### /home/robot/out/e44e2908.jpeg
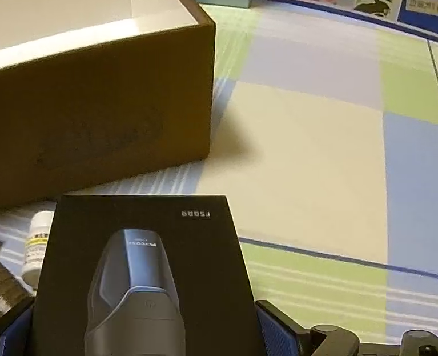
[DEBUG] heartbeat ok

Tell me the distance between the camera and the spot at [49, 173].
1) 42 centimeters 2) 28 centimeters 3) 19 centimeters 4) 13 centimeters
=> 2) 28 centimeters
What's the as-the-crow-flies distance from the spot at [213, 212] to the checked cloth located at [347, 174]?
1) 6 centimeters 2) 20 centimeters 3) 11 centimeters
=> 2) 20 centimeters
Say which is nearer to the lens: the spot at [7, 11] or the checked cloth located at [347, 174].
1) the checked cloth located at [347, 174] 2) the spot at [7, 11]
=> 1) the checked cloth located at [347, 174]
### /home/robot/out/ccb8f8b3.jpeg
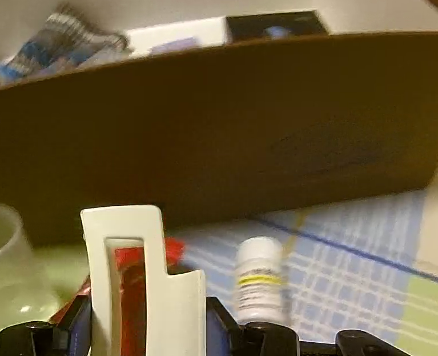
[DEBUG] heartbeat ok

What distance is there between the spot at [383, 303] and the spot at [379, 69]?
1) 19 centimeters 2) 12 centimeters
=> 2) 12 centimeters
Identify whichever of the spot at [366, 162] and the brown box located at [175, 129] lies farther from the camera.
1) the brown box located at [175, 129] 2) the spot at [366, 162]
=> 2) the spot at [366, 162]
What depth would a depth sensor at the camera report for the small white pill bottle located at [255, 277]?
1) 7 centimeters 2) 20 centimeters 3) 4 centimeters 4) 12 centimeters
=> 2) 20 centimeters
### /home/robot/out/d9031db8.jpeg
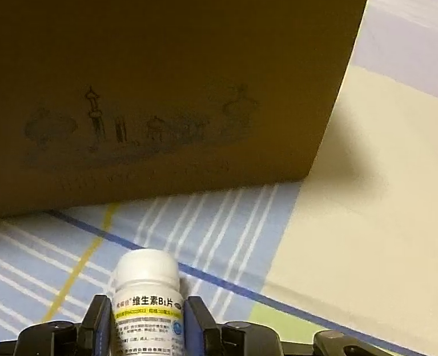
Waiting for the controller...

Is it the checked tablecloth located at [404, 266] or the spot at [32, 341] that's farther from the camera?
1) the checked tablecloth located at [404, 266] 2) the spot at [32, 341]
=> 1) the checked tablecloth located at [404, 266]
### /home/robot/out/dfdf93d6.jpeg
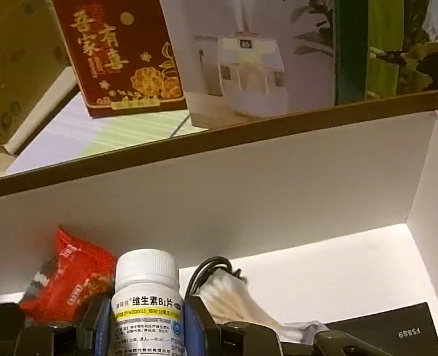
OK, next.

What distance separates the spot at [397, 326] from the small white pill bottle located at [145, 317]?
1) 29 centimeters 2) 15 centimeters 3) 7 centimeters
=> 2) 15 centimeters
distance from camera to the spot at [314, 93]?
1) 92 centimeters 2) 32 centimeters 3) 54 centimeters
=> 2) 32 centimeters
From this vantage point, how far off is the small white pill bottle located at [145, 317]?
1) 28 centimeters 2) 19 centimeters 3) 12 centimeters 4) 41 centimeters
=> 3) 12 centimeters
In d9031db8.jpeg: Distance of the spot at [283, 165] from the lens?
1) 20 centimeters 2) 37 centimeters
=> 1) 20 centimeters
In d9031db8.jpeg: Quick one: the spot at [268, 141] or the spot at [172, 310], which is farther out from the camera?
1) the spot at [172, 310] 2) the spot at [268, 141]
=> 2) the spot at [268, 141]
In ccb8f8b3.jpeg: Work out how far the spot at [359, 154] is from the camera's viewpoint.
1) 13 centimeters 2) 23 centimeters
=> 2) 23 centimeters
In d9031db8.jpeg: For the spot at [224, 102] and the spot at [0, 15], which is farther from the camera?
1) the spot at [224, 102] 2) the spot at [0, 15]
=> 1) the spot at [224, 102]
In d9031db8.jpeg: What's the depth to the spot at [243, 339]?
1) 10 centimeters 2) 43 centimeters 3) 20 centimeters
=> 1) 10 centimeters
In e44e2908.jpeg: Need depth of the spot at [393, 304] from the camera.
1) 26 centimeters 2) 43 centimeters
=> 1) 26 centimeters
